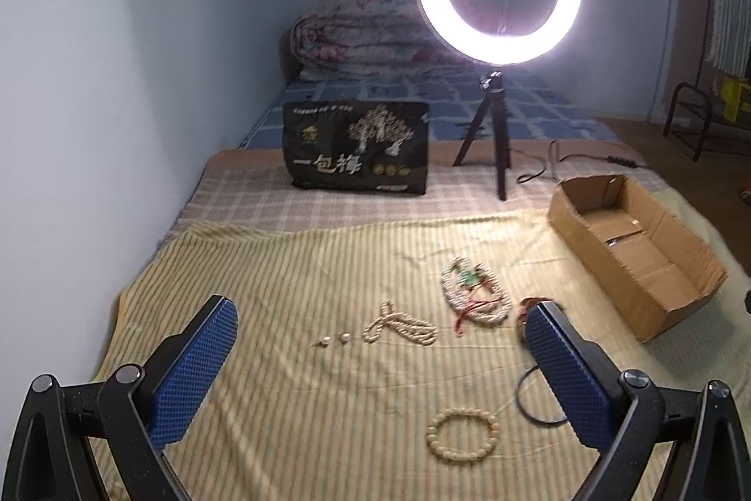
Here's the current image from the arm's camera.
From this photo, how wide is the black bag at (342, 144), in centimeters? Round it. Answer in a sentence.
The width across the black bag at (342, 144) works out to 14 cm.
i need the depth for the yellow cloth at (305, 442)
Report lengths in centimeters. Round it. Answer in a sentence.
The z-distance from the camera to the yellow cloth at (305, 442) is 25 cm.
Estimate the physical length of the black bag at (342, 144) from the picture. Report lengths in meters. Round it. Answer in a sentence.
In real life, the black bag at (342, 144) is about 0.23 m long.
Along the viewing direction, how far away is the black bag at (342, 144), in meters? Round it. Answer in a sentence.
In this image, the depth of the black bag at (342, 144) is roughly 0.54 m.
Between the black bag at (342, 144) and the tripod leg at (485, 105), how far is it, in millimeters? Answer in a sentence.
Measured point to point, the tripod leg at (485, 105) and the black bag at (342, 144) are 240 mm apart.
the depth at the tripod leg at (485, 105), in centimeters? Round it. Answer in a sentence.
In this image, the depth of the tripod leg at (485, 105) is roughly 54 cm.
